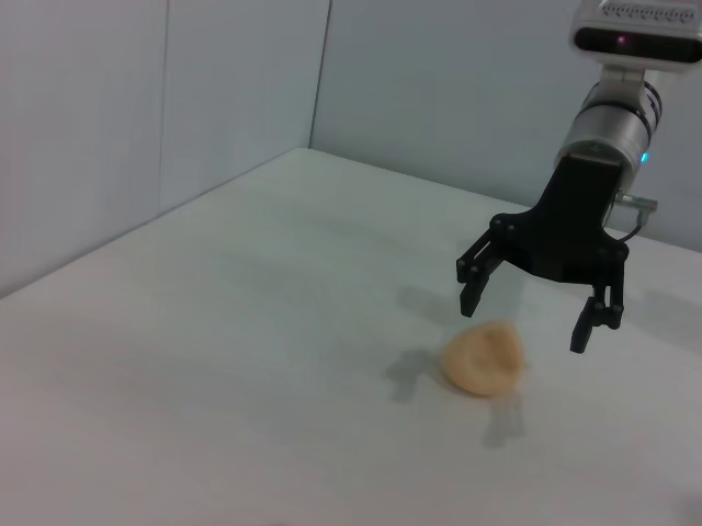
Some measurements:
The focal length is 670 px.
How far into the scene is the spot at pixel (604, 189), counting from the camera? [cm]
44.1
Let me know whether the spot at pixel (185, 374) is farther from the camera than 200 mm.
yes
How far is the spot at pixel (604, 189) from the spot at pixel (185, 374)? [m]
0.305
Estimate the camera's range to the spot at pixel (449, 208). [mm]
854
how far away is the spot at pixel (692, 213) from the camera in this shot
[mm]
872
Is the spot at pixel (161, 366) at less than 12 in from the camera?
no
